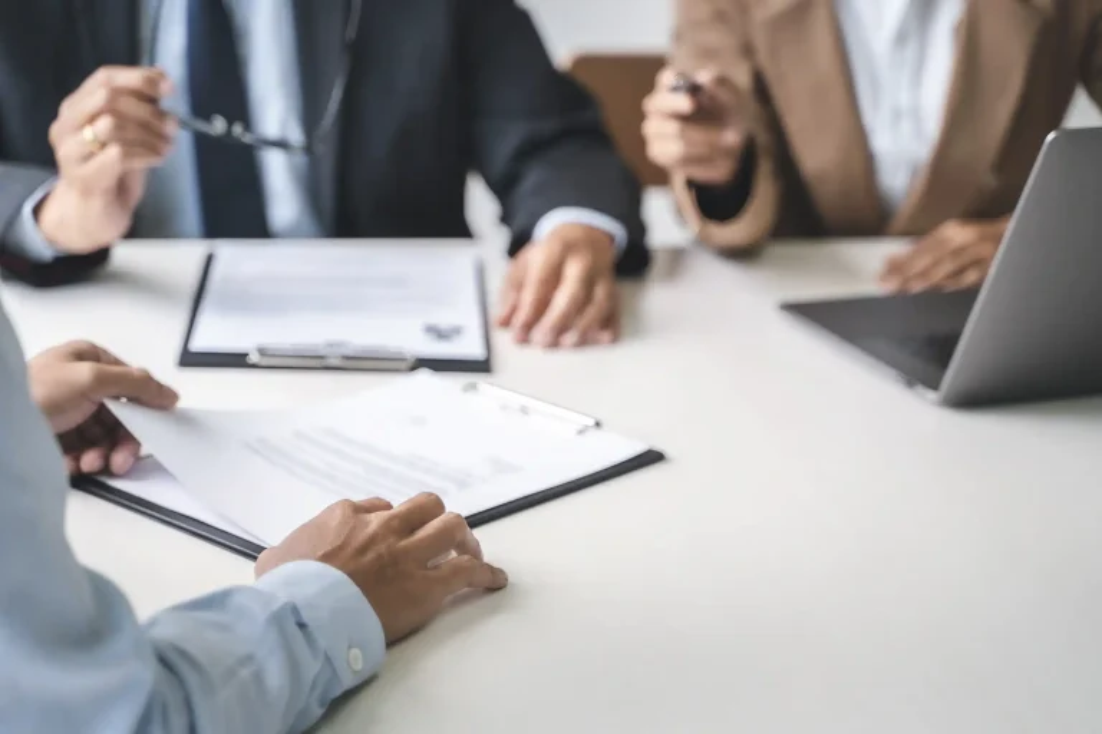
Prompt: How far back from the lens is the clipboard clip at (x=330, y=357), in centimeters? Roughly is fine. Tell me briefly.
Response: The distance from the camera to the clipboard clip at (x=330, y=357) is 127 centimeters.

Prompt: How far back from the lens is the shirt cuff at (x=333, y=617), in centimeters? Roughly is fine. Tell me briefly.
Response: The distance from the camera to the shirt cuff at (x=333, y=617) is 93 centimeters.

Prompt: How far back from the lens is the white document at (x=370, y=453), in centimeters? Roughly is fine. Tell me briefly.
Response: The distance from the camera to the white document at (x=370, y=453) is 112 centimeters.

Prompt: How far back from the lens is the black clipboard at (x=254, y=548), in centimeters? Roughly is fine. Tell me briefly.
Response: The distance from the camera to the black clipboard at (x=254, y=548) is 101 centimeters.

